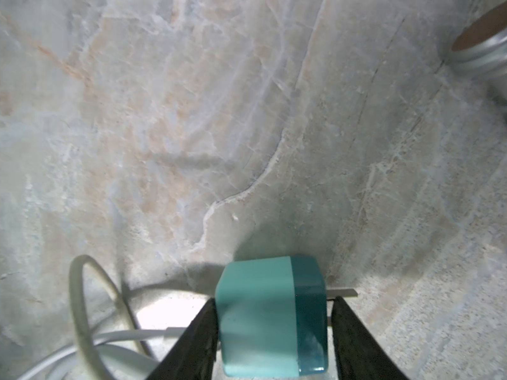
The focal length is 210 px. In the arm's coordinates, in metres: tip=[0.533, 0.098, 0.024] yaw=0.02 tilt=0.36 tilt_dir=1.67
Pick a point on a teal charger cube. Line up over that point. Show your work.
Teal charger cube: pixel (257, 313)
Spot straight below the gripper: (271, 309)
Offset right in the picture: about -0.005 m
Offset up in the picture: about 0.006 m
Picture right, in the arm's axes = (cos(yaw), sin(yaw)) = (cos(0.02), sin(0.02)) = (1.000, 0.020)
Picture up, in the arm's axes = (-sin(yaw), cos(yaw)) = (-0.020, 1.000)
Move = offset right * picture right + offset up * picture up = -0.005 * (1.000, 0.020) + 0.006 * (-0.020, 1.000) = (-0.005, 0.006) m
Goal = tip + move = (0.533, 0.098) + (-0.005, 0.006) = (0.528, 0.104) m
Distance to move = sqrt((-0.005)^2 + 0.006^2) = 0.008 m
Lined up before the move (within 0.02 m)? 0.008 < 0.02, so yes
